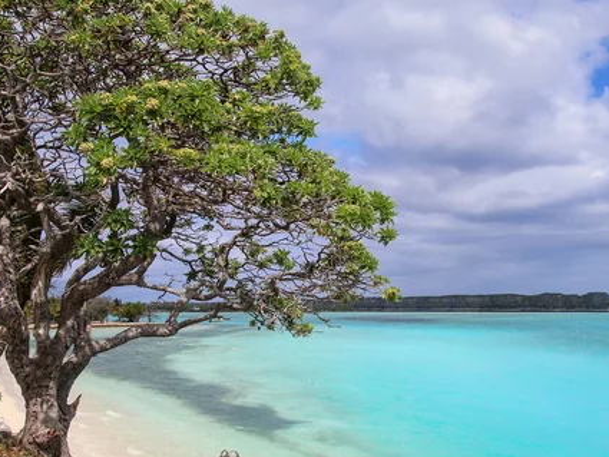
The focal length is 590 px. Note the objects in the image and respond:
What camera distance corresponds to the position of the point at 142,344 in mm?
39144

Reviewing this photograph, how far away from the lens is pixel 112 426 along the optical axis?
12728 mm

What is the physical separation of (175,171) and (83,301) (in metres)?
2.36

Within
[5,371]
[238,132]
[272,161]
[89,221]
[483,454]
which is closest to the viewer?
[272,161]

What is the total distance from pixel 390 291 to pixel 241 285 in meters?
1.85

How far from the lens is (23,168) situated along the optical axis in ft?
23.2

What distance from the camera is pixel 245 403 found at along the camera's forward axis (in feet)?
55.5

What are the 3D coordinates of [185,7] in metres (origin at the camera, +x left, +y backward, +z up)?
(1.26, -6.46, 2.34)

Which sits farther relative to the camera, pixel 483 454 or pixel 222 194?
pixel 483 454

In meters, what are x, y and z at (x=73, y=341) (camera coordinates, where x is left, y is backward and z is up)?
(2.69, -7.04, -1.33)

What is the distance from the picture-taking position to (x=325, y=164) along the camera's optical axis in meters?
5.99

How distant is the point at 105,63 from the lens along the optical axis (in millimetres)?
6521

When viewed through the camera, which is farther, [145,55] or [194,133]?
[145,55]

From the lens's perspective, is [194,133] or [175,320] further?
[175,320]

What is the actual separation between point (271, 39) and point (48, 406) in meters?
4.89

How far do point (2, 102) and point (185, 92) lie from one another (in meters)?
3.53

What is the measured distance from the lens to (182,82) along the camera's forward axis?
17.8 feet

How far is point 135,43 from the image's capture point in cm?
643

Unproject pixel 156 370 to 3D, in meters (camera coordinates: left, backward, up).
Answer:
(5.89, -23.83, -5.69)

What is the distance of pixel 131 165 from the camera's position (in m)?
4.95

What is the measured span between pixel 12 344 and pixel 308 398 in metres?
12.7

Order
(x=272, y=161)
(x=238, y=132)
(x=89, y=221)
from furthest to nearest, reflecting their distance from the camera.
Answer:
1. (x=89, y=221)
2. (x=238, y=132)
3. (x=272, y=161)

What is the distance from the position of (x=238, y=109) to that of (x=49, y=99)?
268cm
